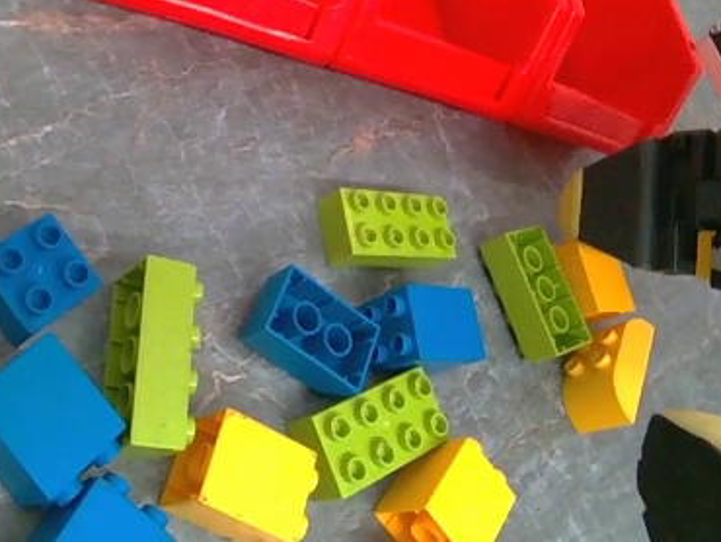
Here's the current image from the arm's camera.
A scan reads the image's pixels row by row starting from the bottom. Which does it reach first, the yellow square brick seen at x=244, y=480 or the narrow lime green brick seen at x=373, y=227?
the yellow square brick
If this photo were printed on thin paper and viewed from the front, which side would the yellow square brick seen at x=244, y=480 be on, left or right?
left
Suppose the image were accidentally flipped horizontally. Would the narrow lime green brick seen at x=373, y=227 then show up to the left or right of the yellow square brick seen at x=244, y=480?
left
